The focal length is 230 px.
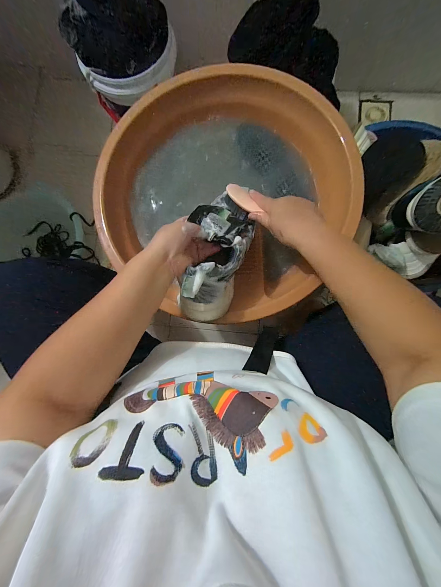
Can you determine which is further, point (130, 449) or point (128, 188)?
point (128, 188)

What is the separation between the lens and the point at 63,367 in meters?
0.234

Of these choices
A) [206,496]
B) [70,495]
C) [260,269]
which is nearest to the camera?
[70,495]

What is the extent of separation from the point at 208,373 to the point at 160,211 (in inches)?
14.80

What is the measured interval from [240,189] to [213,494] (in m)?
0.411

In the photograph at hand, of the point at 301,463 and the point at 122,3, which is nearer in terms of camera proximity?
the point at 301,463

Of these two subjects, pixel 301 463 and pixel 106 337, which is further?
pixel 106 337

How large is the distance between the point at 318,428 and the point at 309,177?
1.550ft

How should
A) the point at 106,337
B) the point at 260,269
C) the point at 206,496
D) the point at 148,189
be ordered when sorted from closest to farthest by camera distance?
1. the point at 206,496
2. the point at 106,337
3. the point at 260,269
4. the point at 148,189

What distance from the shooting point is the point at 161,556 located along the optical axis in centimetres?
13.1

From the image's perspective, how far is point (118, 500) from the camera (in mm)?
147

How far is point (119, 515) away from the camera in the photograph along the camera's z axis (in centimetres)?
14.1

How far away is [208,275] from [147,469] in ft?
0.737

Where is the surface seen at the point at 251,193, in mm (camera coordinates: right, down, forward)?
(55, -176, 398)

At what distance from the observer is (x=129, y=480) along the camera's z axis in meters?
0.155

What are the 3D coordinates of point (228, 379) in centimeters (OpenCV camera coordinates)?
(0.8, 9.6, 25.2)

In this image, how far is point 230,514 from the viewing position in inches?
6.22

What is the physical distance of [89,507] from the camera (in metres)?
0.141

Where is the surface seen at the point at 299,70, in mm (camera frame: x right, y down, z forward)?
(192, -547, 554)

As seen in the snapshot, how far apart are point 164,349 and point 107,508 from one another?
22.7 cm

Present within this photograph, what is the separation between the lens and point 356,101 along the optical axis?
2.793 ft

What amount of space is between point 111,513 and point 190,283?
0.771 feet

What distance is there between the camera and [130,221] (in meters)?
0.489
